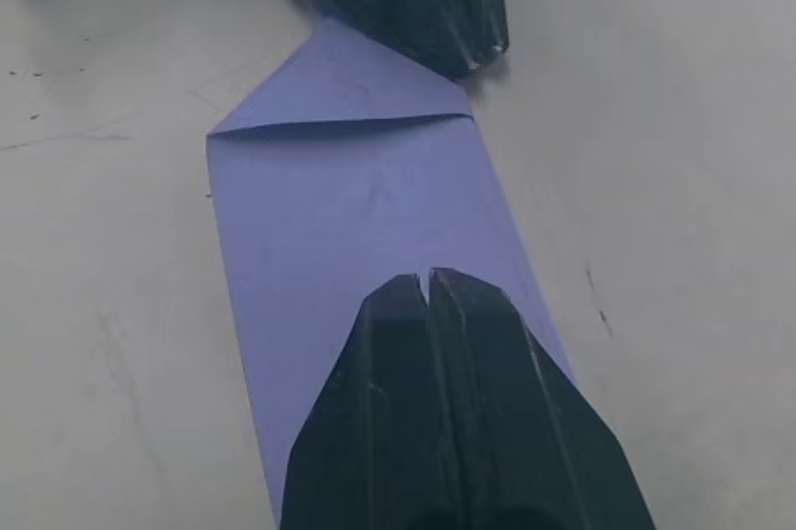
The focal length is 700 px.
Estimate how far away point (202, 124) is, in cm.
12.2
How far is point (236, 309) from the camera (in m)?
0.105
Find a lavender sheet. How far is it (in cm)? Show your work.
Position in the image: (369, 199)
Edge pixels: (230, 298), (502, 193)
Apparent span = sqrt((502 - 230)^2 + (298 - 193)^2) = 292 px
Physical span ≈ 4.8 cm
Distance = focal length * physical span / apparent span = 700 * 4.8 / 292 = 11.5 cm
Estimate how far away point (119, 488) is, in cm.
9.4
